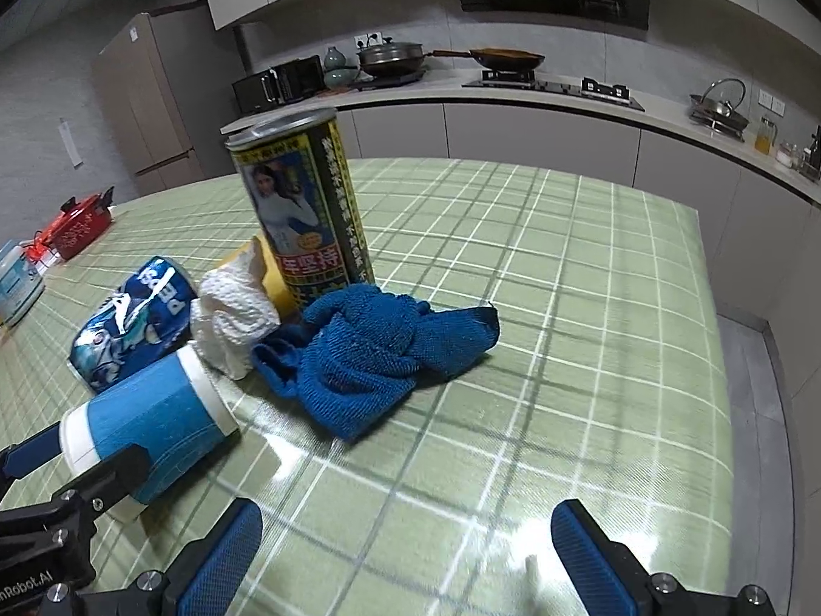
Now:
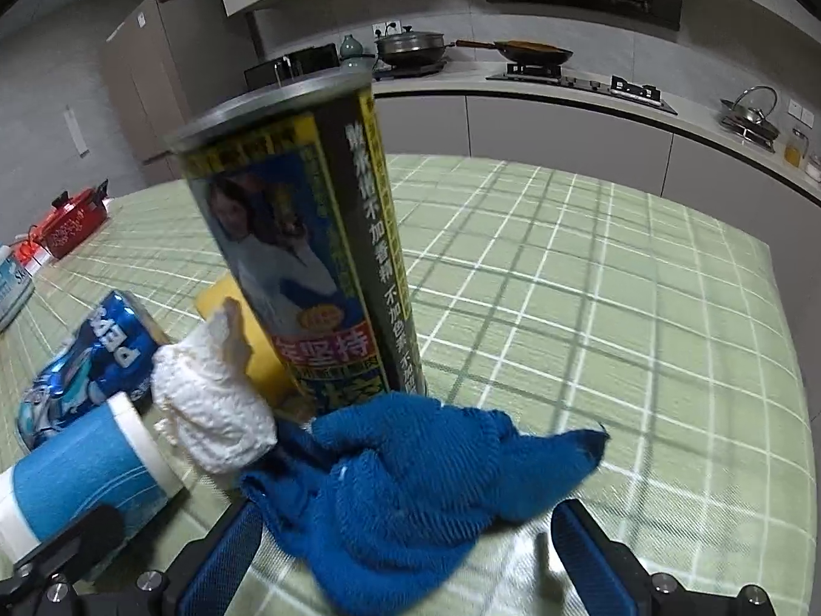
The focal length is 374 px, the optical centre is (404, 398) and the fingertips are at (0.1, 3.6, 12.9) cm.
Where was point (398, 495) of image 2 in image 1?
[354, 334]
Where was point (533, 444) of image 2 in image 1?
[443, 315]
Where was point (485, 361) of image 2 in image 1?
[425, 290]
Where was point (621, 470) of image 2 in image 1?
[524, 349]
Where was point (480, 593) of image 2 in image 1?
[418, 425]
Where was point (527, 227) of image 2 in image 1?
[468, 206]
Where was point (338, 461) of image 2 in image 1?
[318, 330]
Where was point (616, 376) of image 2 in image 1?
[524, 295]
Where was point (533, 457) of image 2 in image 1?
[442, 322]
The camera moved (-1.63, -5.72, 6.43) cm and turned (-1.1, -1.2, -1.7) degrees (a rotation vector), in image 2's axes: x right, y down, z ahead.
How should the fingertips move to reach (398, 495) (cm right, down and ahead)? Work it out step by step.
Match in image 1: (354, 334)
Lens distortion: small
Corrected for the turn = (354, 334) rotated by (1.1, 1.2, 1.7) degrees = (364, 325)
Shift in y = 325 - 495 = -170 px
Pixels from centre = 325 - 398 = -73 px
Depth = (focal length * move down - pixels from centre * move ahead) / shift = (374 * (-5.72) - (-73) * 6.43) / (-170) = (-2139.28 - (-469.39)) / (-170) = -1669.89 / (-170) = 9.8 cm
Right of the camera = (x - centre x) * depth / focal length = (398 - 404) * 9.8 / 374 = -0.2 cm
Down from the camera = (y - centre y) * depth / focal length = (495 - 398) * 9.8 / 374 = 2.5 cm
Offset = (right, down, depth) - fingertips = (-0.2, 2.5, 9.8) - (0.1, 3.6, 12.9) = (-0.3, -1.1, -3.1) cm
Between the fingers? no
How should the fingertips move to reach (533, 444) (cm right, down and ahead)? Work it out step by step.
Match in image 1: (443, 315)
Lens distortion: small
Corrected for the turn = (443, 315) rotated by (1.1, 1.2, 1.7) degrees = (454, 309)
Shift in y = 309 - 444 = -135 px
Pixels from centre = 309 - 398 = -89 px
Depth = (focal length * move down - pixels from centre * move ahead) / shift = (374 * (-5.72) - (-89) * 6.43) / (-135) = (-2139.28 - (-572.27)) / (-135) = -1567.01 / (-135) = 11.6 cm
Right of the camera ≈ 4.2 cm
Down from the camera ≈ 1.5 cm
Offset = (right, down, depth) - fingertips = (4.2, 1.5, 11.6) - (0.1, 3.6, 12.9) = (4.1, -2.1, -1.3) cm
Between the fingers? no
